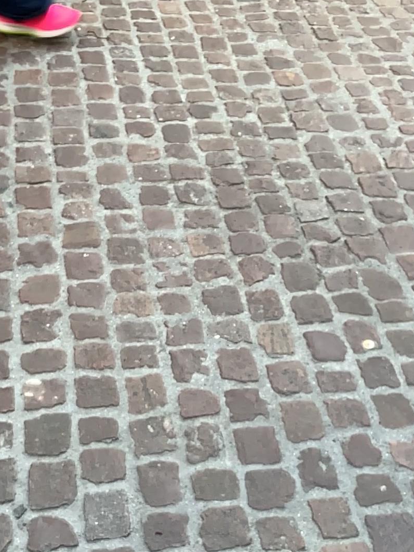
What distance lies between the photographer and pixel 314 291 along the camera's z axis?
2.07 m

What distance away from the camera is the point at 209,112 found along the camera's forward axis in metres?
2.66

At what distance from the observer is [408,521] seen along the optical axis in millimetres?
1577

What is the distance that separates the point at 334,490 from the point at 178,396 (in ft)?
1.28

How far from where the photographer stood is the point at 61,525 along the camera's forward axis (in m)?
1.53

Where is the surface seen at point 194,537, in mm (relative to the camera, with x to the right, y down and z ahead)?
(-25, 489, 1527)

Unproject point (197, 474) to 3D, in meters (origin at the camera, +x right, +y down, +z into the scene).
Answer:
(-0.02, 0.40, 1.63)

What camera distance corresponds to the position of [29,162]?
2374 millimetres

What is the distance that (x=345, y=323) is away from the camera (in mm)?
1990

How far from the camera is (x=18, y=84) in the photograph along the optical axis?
8.80ft

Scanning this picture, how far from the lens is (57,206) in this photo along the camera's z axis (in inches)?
88.2

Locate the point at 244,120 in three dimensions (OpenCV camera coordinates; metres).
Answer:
(0.12, -0.48, 2.64)

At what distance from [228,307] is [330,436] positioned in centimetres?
43

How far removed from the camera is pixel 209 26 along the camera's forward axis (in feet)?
10.3
